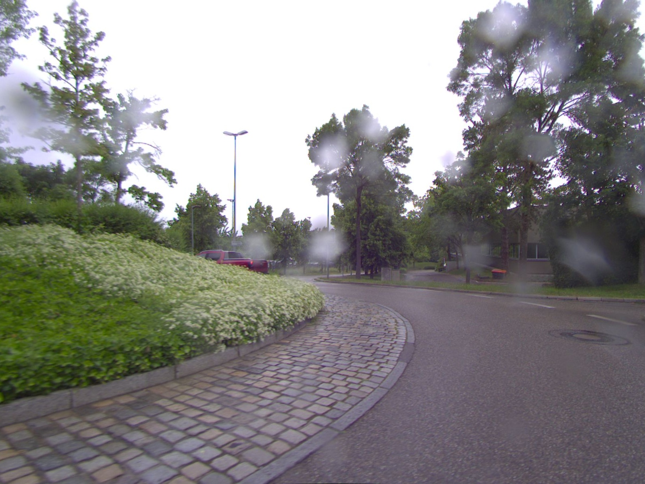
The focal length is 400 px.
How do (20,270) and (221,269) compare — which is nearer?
(20,270)

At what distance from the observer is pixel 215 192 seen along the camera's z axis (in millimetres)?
39614

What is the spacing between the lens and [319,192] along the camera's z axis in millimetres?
25870

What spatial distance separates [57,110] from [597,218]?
2392cm

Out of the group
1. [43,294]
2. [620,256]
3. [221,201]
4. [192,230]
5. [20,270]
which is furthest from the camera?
[221,201]

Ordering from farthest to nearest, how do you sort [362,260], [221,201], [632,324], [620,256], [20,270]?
[221,201]
[362,260]
[620,256]
[632,324]
[20,270]

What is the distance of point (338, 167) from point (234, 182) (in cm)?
865

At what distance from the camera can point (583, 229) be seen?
22847 mm

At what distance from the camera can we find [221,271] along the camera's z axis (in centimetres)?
853

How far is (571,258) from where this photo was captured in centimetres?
2230

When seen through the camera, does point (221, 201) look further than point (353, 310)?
Yes

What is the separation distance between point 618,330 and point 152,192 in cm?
1463

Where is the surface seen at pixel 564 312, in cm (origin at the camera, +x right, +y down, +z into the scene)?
(578, 162, 921)

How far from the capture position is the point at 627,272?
22.2 meters

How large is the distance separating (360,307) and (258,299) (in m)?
3.58

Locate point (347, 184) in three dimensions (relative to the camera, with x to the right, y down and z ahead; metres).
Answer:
(1.50, -3.28, 23.29)

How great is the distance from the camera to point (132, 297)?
5329 millimetres

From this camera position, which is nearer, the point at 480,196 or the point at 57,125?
the point at 57,125

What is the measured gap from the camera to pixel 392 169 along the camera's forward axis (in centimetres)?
2475

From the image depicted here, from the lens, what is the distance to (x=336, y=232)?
34807mm

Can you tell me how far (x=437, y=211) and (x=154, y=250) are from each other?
20.7 meters

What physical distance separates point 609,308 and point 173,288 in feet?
34.6

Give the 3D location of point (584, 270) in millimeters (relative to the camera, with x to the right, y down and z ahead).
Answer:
(15247, 1614, 22424)
